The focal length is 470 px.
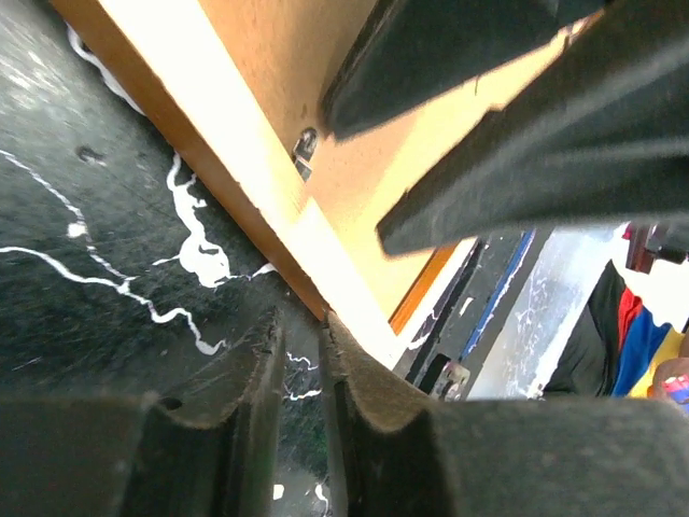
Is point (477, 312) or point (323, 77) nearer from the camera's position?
point (323, 77)

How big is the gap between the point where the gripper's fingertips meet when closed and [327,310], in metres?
0.010

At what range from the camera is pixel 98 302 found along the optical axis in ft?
0.348

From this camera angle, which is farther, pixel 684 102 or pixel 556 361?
pixel 556 361

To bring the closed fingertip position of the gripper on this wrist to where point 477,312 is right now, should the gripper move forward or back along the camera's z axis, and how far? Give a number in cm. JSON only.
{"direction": "forward", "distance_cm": 20.5}

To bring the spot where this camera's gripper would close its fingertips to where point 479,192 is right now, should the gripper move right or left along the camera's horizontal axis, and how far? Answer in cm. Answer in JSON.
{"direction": "right", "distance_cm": 4.0}

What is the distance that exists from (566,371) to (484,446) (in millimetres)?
995

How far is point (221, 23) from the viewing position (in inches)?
3.71

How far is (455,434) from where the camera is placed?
0.033 meters

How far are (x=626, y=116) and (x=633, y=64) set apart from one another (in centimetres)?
1.8

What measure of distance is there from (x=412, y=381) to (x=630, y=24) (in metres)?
0.259

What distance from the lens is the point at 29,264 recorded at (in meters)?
0.091

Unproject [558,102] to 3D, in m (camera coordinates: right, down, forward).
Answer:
(0.033, -0.024, 0.075)

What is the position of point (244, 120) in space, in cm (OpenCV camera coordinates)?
(-2.1, -2.9, 9.6)

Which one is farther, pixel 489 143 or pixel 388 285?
pixel 388 285

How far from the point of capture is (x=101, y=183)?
97mm

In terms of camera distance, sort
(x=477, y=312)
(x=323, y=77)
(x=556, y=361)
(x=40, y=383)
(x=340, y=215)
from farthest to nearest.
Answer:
(x=556, y=361), (x=477, y=312), (x=340, y=215), (x=323, y=77), (x=40, y=383)

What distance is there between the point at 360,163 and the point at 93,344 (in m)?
0.095

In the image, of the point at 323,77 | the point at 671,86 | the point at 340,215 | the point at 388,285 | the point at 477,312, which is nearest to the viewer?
the point at 671,86

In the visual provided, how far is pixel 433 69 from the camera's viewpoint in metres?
0.120

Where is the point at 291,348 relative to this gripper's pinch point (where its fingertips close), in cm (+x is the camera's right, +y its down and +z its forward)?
(-0.6, 1.5, 2.8)

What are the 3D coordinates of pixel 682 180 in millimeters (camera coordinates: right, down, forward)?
(69, -16, 101)

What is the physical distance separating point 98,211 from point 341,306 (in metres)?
0.082

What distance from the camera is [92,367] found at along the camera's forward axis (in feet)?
0.364

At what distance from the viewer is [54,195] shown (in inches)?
3.54

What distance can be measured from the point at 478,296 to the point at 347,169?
0.735 ft

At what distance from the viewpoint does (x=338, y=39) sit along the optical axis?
12.2cm
